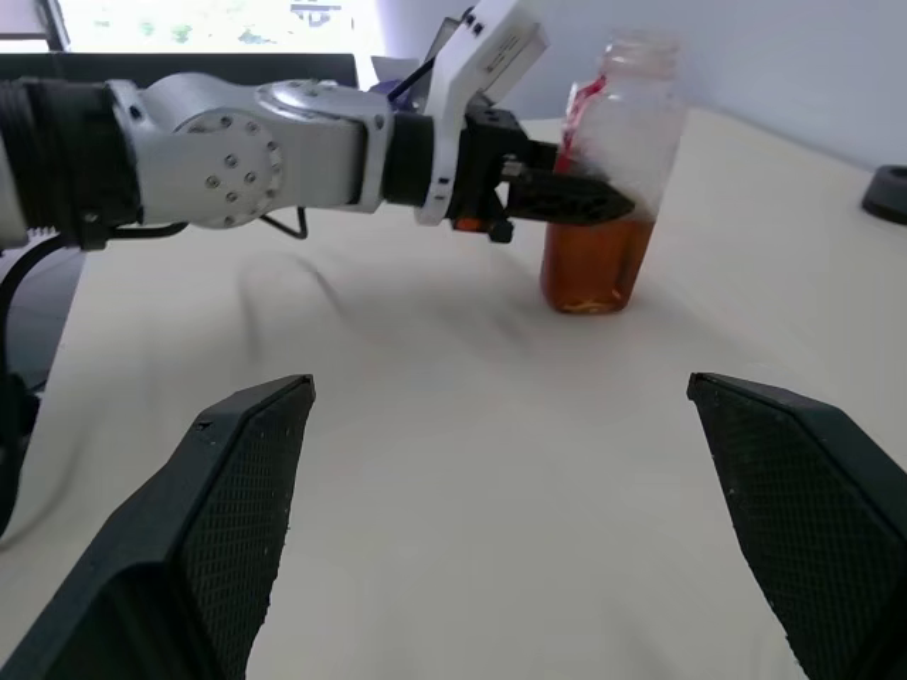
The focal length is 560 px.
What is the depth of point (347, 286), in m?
0.375
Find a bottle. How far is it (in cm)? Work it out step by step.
Pixel: (625, 116)
Edge pixels: (585, 313), (642, 32)
Size in the image = sqrt((642 - 585)**2 + (313 - 32)**2) = 287 px
Real size ~ 16.0 cm
Depth = focal length * real size / size in the image = 560 * 16.0 / 287 = 31.2 cm
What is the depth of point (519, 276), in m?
0.395
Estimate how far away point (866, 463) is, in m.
0.067
